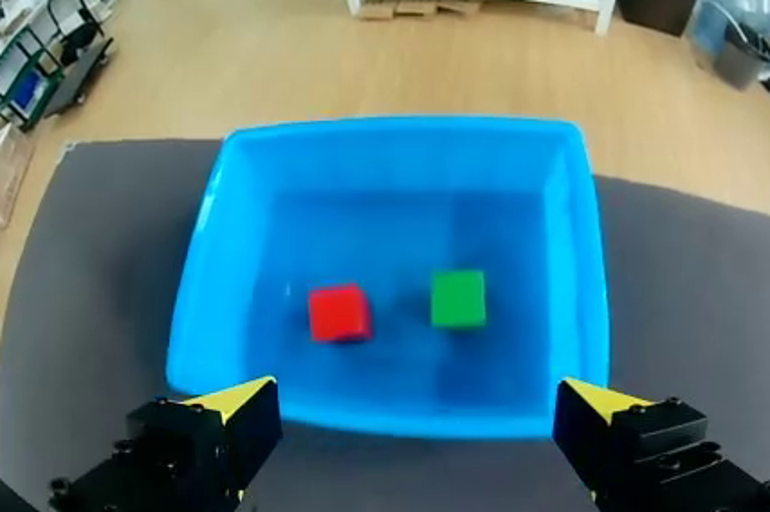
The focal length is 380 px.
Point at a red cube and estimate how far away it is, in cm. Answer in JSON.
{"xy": [339, 312], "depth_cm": 21.8}
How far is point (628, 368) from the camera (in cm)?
21.9
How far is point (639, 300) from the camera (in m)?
0.234
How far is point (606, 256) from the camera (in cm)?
24.7
